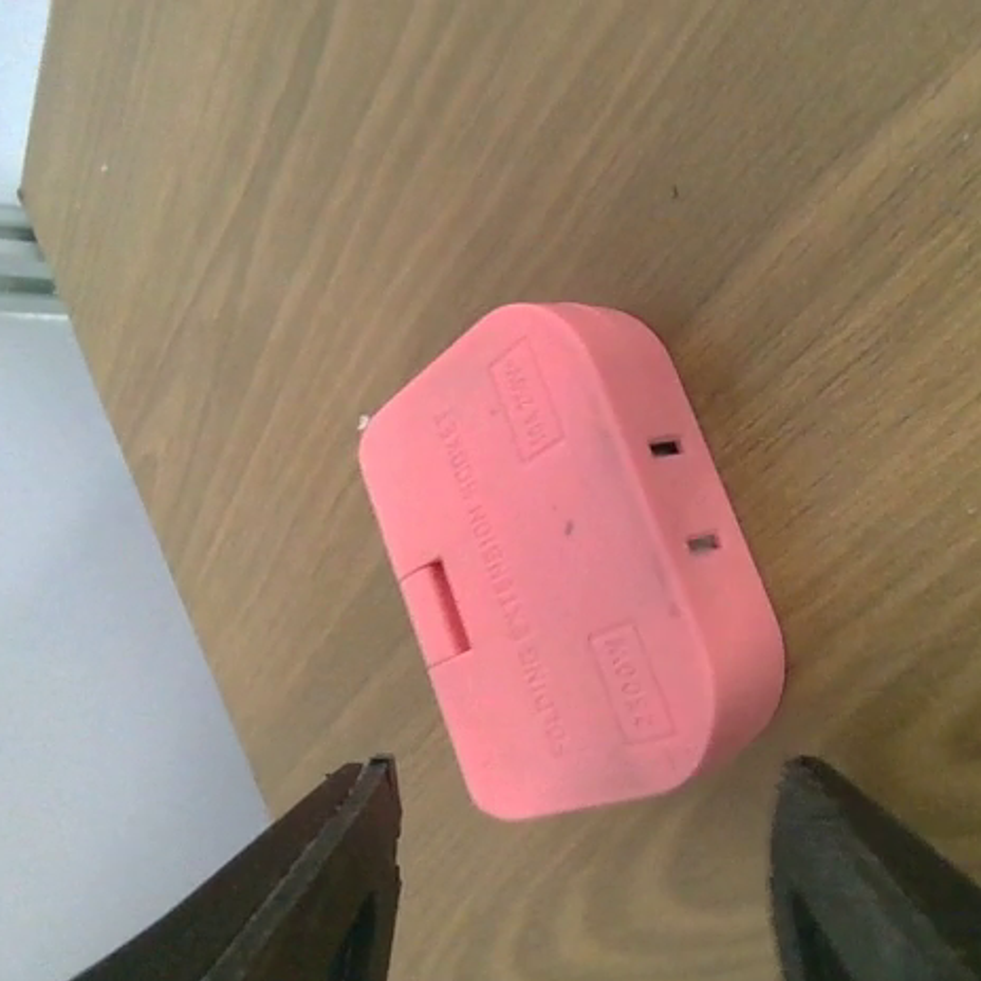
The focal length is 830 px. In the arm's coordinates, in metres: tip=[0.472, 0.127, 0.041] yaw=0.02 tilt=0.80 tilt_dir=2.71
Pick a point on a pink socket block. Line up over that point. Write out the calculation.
Pink socket block: pixel (601, 633)
Where the gripper would land: (631, 786)
Gap right in the picture: about -0.004 m
Gap up in the picture: about 0.018 m
Picture right, in the arm's axes = (cos(yaw), sin(yaw)) = (cos(0.02), sin(0.02)) = (1.000, 0.020)
Picture up, in the arm's axes = (-sin(yaw), cos(yaw)) = (-0.020, 1.000)
Move = gap right * picture right + gap up * picture up = -0.004 * (1.000, 0.020) + 0.018 * (-0.020, 1.000) = (-0.004, 0.018) m
Goal = tip + move = (0.472, 0.127) + (-0.004, 0.018) = (0.468, 0.145) m
Distance to move = sqrt((-0.004)^2 + 0.018^2) = 0.018 m
Lined up to begin with (within 0.02 m)? 0.018 < 0.02, so yes
